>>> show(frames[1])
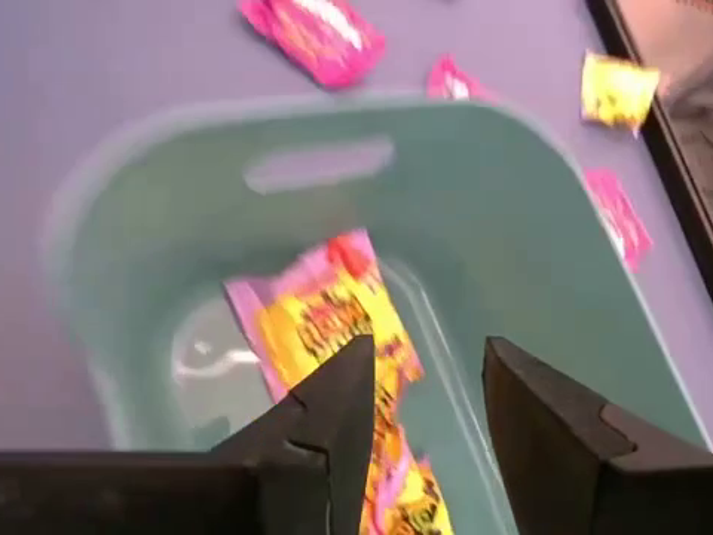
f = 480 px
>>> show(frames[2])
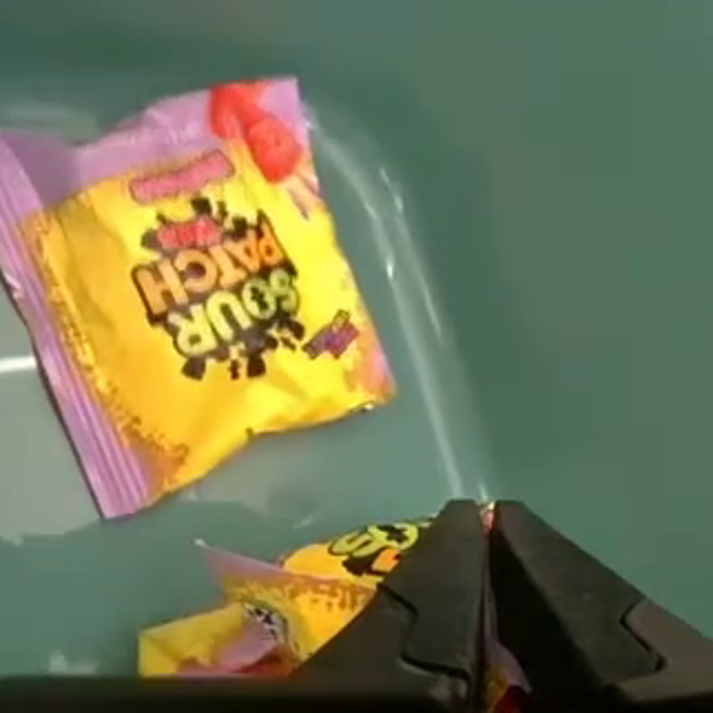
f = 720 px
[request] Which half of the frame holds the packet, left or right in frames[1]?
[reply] right
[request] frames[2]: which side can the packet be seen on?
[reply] left
